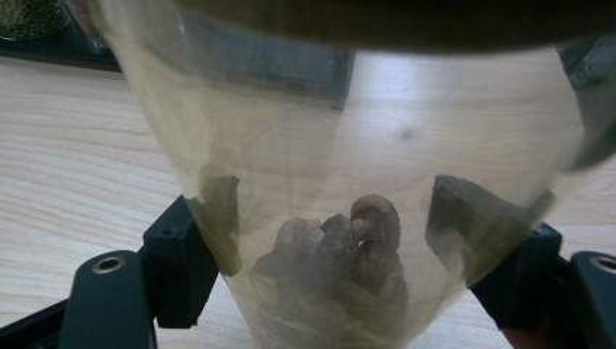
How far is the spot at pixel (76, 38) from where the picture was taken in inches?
around 11.2 inches
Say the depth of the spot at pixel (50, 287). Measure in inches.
around 5.9 inches
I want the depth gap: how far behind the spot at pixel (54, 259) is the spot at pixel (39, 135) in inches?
around 2.3 inches
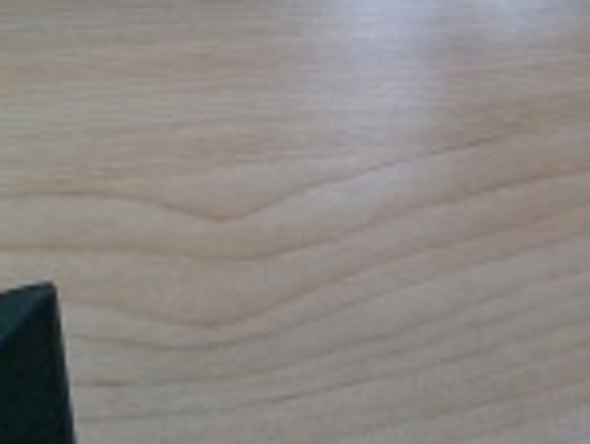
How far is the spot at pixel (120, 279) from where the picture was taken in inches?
around 6.3 inches
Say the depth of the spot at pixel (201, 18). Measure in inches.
around 8.6 inches
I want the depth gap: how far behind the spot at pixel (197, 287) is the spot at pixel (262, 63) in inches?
around 1.8 inches
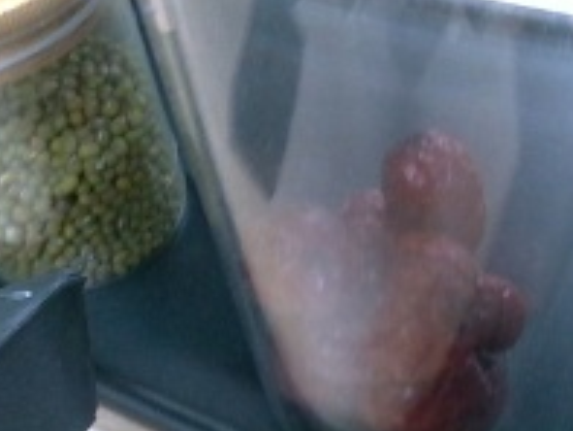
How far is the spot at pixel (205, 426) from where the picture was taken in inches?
around 6.0 inches
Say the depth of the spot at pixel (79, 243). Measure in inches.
around 6.7 inches
